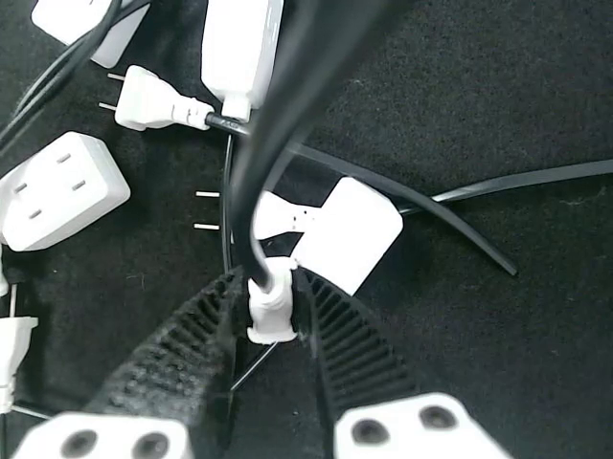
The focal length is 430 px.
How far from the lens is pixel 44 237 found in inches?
6.78

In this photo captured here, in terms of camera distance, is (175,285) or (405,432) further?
(175,285)

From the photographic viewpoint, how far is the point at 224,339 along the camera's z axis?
10.0 cm

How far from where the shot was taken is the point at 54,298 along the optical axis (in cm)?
18.7

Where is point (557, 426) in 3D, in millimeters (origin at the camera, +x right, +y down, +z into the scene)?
(90, 72, 153)

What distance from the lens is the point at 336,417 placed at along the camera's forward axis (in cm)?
8.0

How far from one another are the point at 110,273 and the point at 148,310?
2.3 centimetres

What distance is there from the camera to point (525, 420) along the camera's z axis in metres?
0.155

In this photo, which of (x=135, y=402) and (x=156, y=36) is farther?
(x=156, y=36)

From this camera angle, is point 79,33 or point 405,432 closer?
point 405,432

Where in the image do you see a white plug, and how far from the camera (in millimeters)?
(271, 319), 124 millimeters

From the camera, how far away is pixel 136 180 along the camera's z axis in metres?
0.183

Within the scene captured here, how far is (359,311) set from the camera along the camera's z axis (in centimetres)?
11.0

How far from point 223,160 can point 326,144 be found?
1.65 inches

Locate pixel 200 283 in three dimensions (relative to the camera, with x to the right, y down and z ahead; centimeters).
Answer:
(-4.1, 2.4, 17.6)

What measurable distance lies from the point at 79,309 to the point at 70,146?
69mm

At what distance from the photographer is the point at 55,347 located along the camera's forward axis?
0.187 m

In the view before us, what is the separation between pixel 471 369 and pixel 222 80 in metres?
0.137
